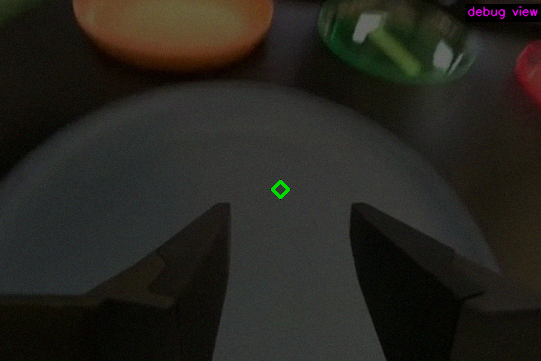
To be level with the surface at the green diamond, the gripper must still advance 12 centimetres.
